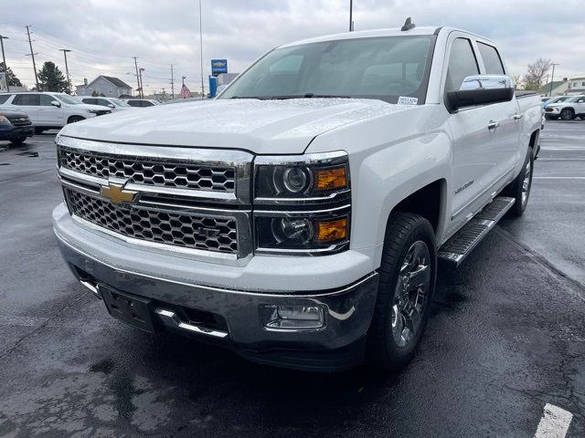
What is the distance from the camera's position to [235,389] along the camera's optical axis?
103 inches

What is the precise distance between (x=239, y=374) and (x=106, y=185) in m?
1.27

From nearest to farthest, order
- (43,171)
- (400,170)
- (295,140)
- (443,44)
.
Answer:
1. (295,140)
2. (400,170)
3. (443,44)
4. (43,171)

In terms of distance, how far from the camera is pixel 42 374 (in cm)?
277

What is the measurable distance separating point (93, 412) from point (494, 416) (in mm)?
1977

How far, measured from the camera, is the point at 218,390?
2605mm

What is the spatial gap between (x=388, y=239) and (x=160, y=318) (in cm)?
115

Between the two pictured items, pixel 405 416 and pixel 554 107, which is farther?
pixel 554 107

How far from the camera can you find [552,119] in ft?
114

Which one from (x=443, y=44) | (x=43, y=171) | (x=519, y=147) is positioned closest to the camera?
(x=443, y=44)

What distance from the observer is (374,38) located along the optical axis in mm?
3645

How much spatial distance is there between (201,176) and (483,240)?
158 inches

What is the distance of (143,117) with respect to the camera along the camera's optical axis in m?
2.60

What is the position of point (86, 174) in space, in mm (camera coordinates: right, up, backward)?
(-1097, 236, -2574)

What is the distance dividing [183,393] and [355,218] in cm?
137

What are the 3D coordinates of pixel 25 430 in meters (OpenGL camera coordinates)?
(-1.27, -1.01, -2.30)

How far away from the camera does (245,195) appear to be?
196cm

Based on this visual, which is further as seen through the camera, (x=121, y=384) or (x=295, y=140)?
(x=121, y=384)

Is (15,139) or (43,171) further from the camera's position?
(15,139)

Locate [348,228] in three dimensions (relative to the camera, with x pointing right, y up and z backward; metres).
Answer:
(0.24, -0.04, -2.03)

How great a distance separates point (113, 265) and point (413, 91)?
2.05 meters

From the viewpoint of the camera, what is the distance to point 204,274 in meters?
2.06

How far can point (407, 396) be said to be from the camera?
253 cm
